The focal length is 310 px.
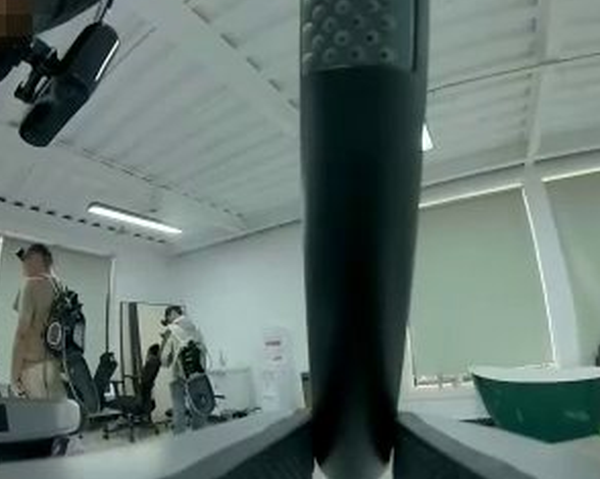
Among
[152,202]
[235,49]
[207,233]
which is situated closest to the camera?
[235,49]

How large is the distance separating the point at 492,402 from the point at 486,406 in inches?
4.48

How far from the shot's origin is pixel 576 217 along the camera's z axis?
8.248ft

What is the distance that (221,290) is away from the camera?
4.814 meters

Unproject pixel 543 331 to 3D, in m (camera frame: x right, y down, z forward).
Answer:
(2.535, 0.956, 2.534)

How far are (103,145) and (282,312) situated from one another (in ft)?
9.442

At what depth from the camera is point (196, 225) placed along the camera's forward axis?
4.785m

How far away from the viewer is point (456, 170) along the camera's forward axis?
3.089 meters

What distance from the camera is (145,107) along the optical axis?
2336mm

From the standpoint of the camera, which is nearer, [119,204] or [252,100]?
[252,100]

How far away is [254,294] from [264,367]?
1.065 meters

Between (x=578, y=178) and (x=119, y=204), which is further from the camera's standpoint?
(x=119, y=204)

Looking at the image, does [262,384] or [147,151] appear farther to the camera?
[262,384]

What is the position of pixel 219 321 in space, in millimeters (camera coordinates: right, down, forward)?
(-1274, 1255, 4707)

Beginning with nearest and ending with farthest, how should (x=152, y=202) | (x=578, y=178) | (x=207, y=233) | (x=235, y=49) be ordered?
(x=235, y=49), (x=578, y=178), (x=152, y=202), (x=207, y=233)

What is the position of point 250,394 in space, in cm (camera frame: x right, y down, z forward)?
(-74.4, 214.7, 403.1)

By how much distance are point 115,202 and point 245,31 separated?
314.1cm

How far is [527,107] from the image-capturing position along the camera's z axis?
2252mm

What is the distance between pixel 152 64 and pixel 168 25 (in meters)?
0.517

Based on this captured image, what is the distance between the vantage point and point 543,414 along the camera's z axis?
1803mm

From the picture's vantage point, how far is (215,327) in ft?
15.482

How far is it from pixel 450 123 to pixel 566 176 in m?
1.583

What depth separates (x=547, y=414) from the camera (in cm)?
178.4
